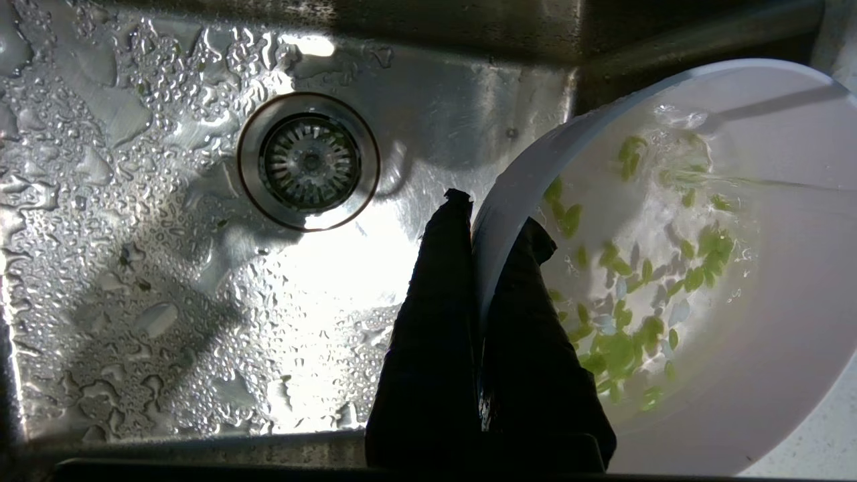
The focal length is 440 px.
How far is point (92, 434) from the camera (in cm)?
39.0
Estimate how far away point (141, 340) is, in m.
0.38
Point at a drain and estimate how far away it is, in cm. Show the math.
Position in the image: (308, 151)
Opposite edges: (238, 162), (378, 162)
Apparent size = 378 − 238 = 140 px
True size ≈ 12.0 cm
Distance from the camera = focal length × true size ÷ apparent size = 440 × 12.0 ÷ 140 = 37.7 cm
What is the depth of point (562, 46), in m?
0.37
